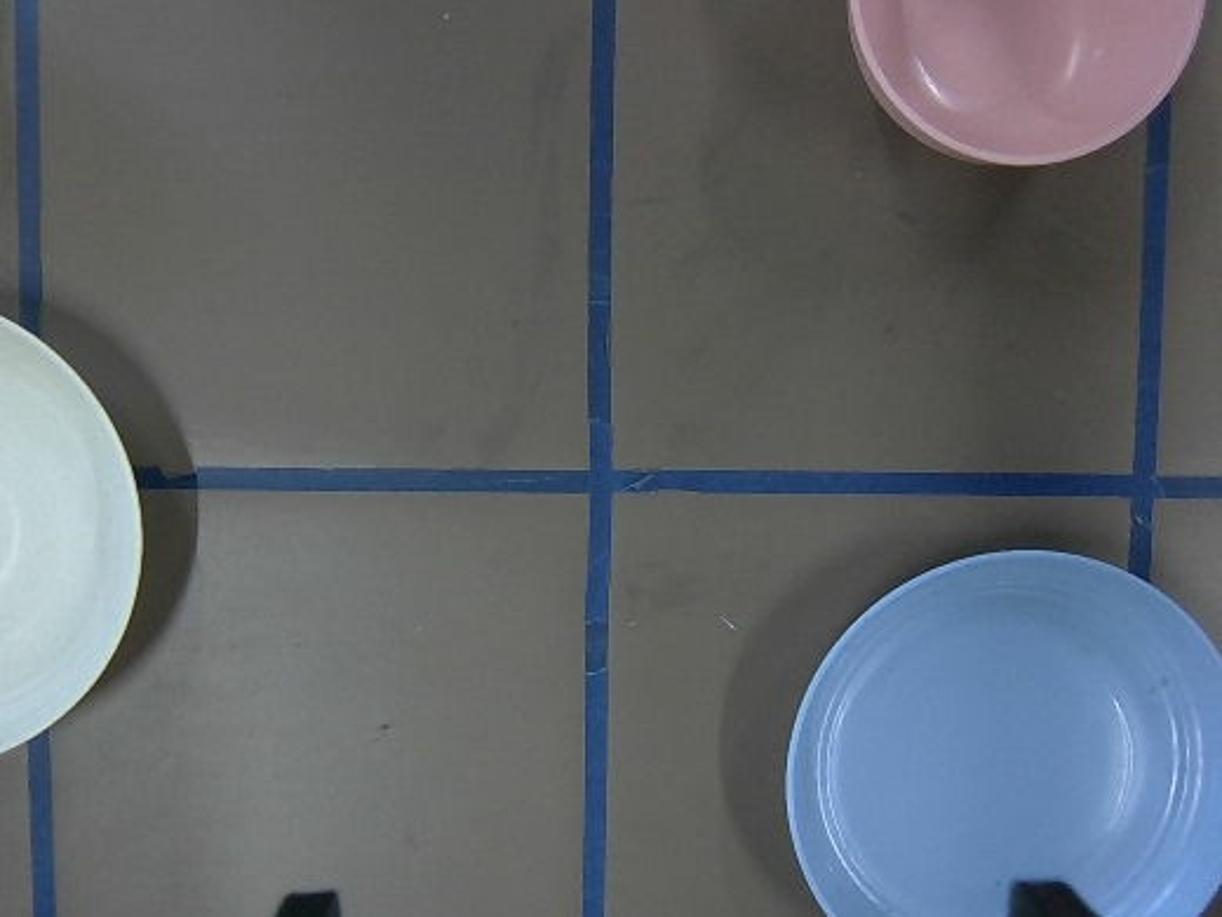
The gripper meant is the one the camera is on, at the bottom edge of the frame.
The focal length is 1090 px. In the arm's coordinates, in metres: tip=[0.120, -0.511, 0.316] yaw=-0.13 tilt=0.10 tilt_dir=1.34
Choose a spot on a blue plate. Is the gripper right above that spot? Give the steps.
Blue plate: at (1023, 715)
Spot straight below the gripper: (611, 637)
Offset right in the picture ≈ 0.182 m
Offset up in the picture ≈ -0.040 m
Picture right, in the arm's axes = (cos(yaw), sin(yaw)) = (cos(-0.13), sin(-0.13)) = (0.992, -0.130)
Picture up, in the arm's axes = (-sin(yaw), cos(yaw)) = (0.130, 0.992)
Move = offset right × picture right + offset up × picture up = 0.182 × (0.992, -0.130) + (-0.040) × (0.130, 0.992) = (0.175, -0.063) m
Goal = tip + move = (0.120, -0.511) + (0.175, -0.063) = (0.295, -0.574) m
Length of the move = √(0.175² + (-0.063)²) = 0.186 m
Lined up (within 0.02 m)? 0.186 ≥ 0.02, so no
